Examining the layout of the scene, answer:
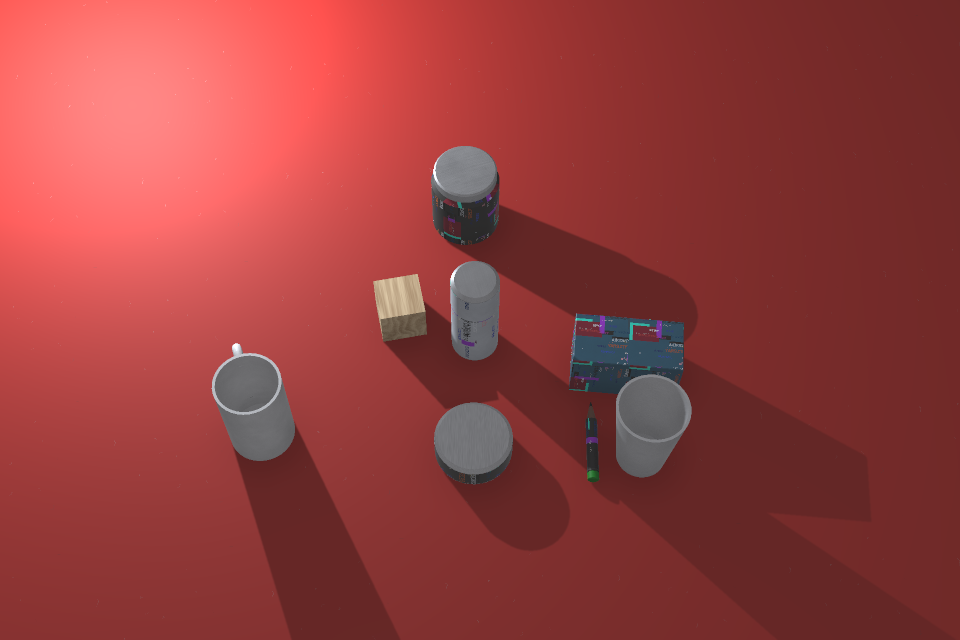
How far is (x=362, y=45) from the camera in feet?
5.460

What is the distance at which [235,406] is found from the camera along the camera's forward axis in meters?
1.361

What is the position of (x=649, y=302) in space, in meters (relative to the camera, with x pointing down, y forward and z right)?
(-0.021, 1.463, 0.199)

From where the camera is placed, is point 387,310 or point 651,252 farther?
point 651,252

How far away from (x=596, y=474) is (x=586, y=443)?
4.0cm

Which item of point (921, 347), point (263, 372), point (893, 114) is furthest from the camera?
point (893, 114)

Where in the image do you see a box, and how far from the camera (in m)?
(623, 351), 1.350 m

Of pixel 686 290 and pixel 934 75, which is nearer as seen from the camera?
pixel 686 290

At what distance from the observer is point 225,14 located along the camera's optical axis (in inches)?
66.59

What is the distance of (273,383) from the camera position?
1.335 metres

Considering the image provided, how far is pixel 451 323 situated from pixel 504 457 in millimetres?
167

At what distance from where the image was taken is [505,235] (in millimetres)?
1510

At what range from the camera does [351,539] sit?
4.305 feet

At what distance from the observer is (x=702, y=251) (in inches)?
59.04

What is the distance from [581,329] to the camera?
136.3 cm

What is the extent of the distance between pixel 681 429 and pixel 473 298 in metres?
0.254

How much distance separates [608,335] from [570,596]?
0.929 ft

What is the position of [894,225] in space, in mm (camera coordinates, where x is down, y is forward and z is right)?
(-116, 1521, 507)

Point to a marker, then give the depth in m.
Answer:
[592,446], 1.354 m
